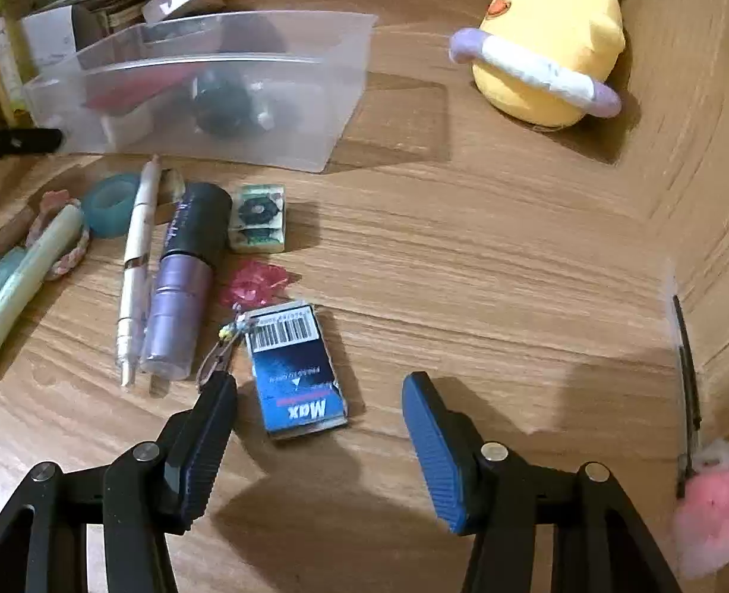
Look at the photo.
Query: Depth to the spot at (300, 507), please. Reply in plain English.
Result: The spot at (300, 507) appears at a camera distance of 4.0 in.
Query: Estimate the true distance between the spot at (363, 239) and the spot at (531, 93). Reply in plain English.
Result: The spot at (363, 239) and the spot at (531, 93) are 7.6 in apart.
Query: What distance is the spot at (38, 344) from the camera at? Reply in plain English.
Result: The depth of the spot at (38, 344) is 4.7 in.
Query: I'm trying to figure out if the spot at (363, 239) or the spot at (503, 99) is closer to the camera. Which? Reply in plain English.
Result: From the camera's viewpoint, the closer of the spot at (363, 239) and the spot at (503, 99) is the spot at (363, 239).
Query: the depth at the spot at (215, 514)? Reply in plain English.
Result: The distance from the camera to the spot at (215, 514) is 3.8 in.
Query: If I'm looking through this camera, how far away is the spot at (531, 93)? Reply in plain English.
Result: Along the camera's viewing axis, the spot at (531, 93) is 9.1 in out.
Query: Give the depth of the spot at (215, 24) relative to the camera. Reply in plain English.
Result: By my estimate, the spot at (215, 24) is 10.0 in from the camera.
